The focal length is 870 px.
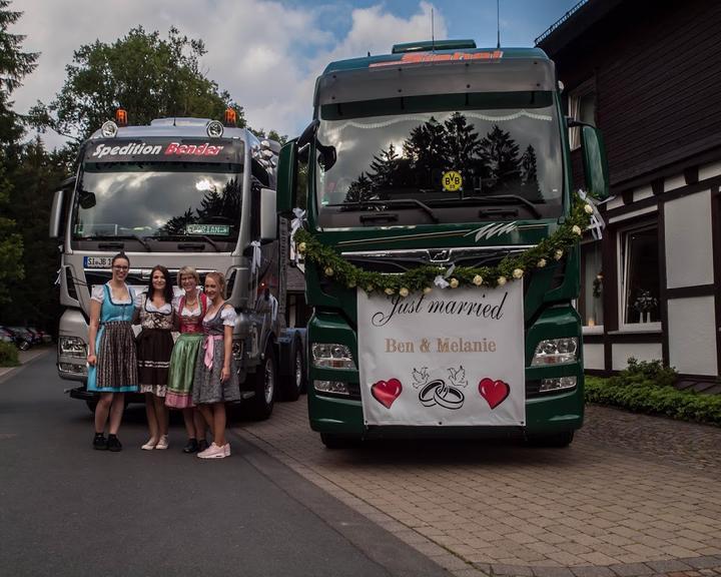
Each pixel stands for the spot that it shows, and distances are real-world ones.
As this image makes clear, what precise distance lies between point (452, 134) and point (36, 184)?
2011 inches

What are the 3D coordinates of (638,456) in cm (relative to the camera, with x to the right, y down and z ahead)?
(268, 162, 836)

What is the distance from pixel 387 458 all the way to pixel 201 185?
4.21 m

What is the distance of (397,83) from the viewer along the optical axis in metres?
7.71

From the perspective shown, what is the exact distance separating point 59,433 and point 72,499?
13.4ft

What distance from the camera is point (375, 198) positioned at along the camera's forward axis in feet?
24.4

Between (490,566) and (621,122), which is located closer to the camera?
(490,566)

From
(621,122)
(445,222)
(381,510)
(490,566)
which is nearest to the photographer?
(490,566)

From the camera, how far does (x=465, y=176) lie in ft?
24.5

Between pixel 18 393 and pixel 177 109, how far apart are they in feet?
135

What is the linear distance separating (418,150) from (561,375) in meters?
2.28

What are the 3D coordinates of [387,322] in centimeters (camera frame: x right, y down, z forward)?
(23, 29, 738)

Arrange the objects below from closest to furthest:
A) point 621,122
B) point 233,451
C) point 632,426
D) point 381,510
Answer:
point 381,510, point 233,451, point 632,426, point 621,122

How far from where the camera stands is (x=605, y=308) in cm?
1526

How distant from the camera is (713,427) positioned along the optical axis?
10352 mm

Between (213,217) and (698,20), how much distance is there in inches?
307

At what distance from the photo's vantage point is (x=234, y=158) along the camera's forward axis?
1069cm

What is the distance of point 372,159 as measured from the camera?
7590 mm

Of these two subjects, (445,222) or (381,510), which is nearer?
(381,510)

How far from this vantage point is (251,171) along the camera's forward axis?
10.8m

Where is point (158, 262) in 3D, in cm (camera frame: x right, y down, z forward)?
(-232, -29, 998)

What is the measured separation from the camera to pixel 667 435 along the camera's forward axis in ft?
32.3

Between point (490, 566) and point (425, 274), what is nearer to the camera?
point (490, 566)
